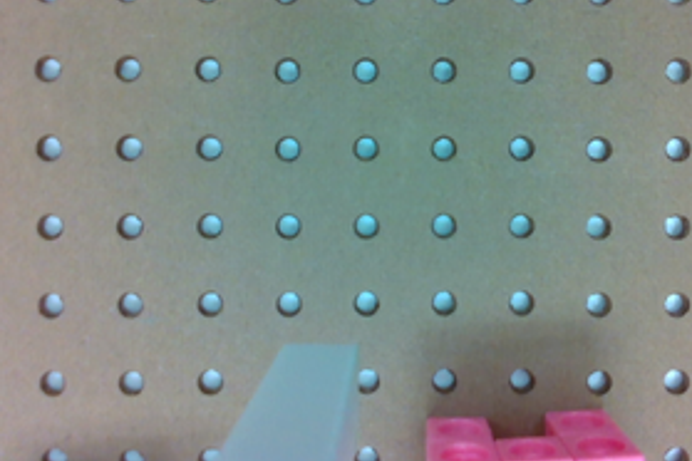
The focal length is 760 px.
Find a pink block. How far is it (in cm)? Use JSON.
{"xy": [460, 439], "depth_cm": 22.9}
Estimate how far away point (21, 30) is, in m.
0.245
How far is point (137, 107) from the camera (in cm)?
24.6
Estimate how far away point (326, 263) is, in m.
0.247
